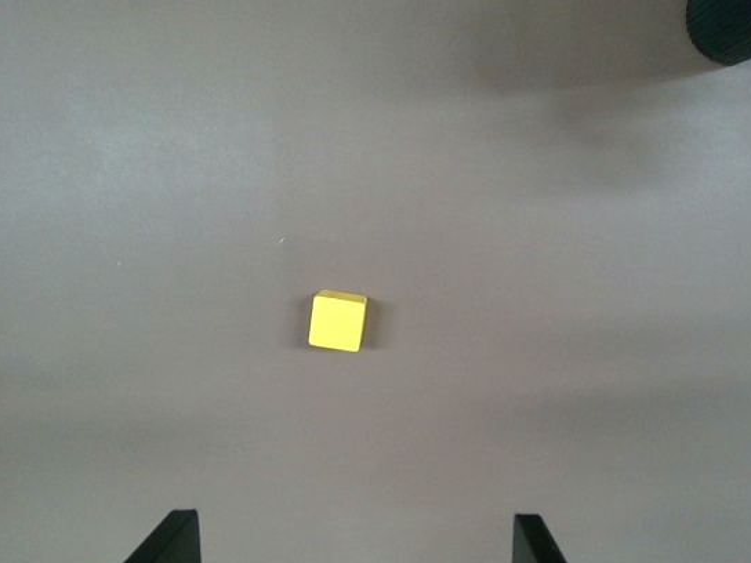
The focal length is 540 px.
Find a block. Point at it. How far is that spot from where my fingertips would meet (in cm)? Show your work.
Where the fingertips would meet: at (361, 527), depth ≈ 16.4 cm
Block: at (340, 311), depth ≈ 51.9 cm
Forward = object depth − fingertip depth = 51.9 − 16.4 = 35.5 cm
Right of the fingertips ≈ -4.4 cm
Down from the fingertips ≈ -8.1 cm
Distance = √(forward² + right² + down²) = √(35.5² + (-4.4)² + (-8.1)²) = 36.7 cm
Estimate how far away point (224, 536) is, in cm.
62.3
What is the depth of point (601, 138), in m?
0.529
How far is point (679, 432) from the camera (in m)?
0.596
